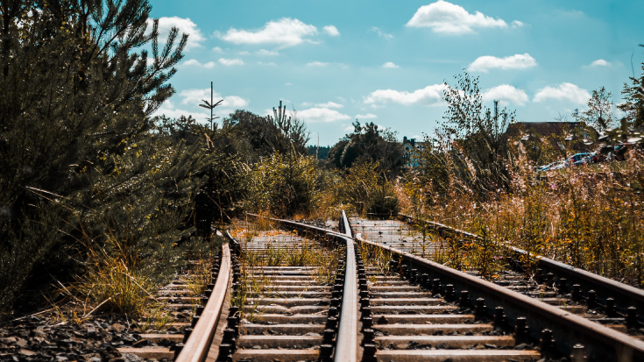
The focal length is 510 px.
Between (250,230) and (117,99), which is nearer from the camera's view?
(117,99)

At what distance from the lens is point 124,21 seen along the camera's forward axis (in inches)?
329

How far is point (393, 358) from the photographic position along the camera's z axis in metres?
3.11

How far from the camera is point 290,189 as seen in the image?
15031mm

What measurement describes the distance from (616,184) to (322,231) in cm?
519

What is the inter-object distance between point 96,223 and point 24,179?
824 millimetres

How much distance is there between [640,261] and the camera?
4836 millimetres

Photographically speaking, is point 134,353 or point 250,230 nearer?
point 134,353

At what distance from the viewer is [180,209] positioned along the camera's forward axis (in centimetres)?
815

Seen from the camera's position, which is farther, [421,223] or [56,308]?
[421,223]

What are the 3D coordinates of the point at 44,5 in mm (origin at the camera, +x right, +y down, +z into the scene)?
(-3423, -2160, 6309)

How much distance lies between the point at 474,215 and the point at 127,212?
188 inches

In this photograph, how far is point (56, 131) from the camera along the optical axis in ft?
13.1

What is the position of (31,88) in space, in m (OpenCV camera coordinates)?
(-2.27, -0.73, 4.02)

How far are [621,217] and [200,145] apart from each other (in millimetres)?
5045

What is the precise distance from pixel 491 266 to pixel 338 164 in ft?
190

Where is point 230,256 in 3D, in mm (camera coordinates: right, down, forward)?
(-1141, 934, 6348)

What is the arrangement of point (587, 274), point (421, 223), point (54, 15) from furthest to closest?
point (421, 223)
point (54, 15)
point (587, 274)

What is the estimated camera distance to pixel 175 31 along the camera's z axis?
966cm

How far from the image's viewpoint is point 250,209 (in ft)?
38.0

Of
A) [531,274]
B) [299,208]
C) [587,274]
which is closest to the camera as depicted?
[587,274]

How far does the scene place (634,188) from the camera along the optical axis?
331 centimetres

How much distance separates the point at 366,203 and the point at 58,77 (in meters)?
12.4
